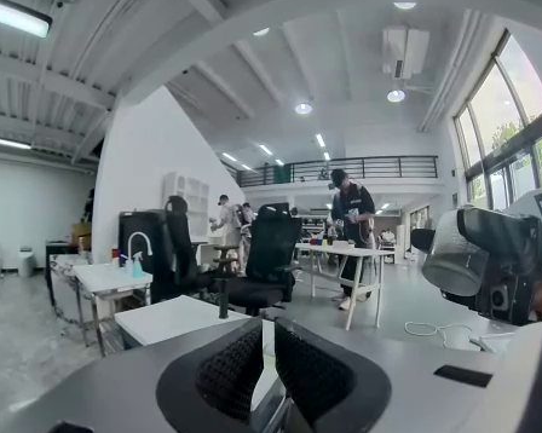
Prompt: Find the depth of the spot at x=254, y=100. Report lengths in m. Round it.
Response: Approx. 6.88 metres

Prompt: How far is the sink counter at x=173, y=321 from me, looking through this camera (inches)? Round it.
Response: Approx. 26 inches

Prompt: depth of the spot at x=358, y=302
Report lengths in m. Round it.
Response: Approx. 2.18 metres

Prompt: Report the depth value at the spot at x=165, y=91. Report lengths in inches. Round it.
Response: Approx. 120 inches

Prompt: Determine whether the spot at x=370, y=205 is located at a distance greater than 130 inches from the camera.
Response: No

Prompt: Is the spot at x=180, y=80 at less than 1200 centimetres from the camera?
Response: Yes

